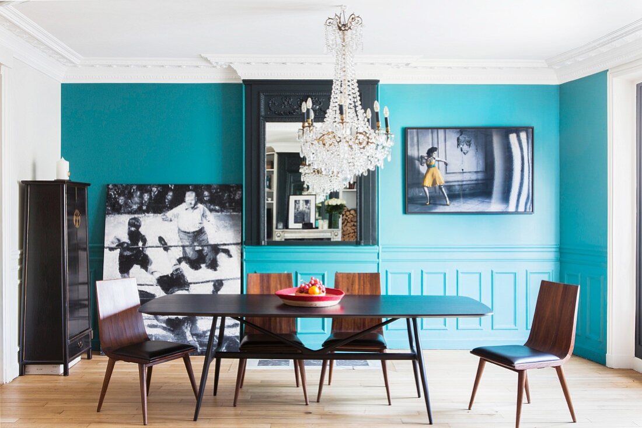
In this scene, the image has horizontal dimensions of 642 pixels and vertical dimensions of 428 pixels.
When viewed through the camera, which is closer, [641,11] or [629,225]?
[641,11]

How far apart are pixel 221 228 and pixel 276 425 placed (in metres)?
2.25

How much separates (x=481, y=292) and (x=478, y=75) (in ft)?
7.12

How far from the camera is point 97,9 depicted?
3.74m

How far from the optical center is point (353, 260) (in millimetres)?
5098

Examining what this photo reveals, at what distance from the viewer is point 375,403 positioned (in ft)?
12.2

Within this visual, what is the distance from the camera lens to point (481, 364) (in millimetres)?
3525

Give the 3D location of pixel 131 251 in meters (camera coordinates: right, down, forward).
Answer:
(-1.84, 0.37, 5.06)

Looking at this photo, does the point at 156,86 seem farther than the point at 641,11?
Yes

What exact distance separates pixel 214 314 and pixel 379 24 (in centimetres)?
253

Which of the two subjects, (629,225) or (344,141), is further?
(629,225)

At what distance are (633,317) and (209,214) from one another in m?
3.97

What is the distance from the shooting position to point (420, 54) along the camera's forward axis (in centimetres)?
488

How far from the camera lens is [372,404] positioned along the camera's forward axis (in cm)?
370

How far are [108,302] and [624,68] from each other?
180 inches

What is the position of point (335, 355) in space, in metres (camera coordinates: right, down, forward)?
(0.10, 0.97, 3.55)

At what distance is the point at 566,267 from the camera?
16.8ft

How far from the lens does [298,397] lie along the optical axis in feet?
12.6

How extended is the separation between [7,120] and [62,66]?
1091mm

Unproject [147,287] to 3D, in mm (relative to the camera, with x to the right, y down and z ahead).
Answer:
(-1678, 714, 5043)

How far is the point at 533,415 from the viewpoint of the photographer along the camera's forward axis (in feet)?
11.5
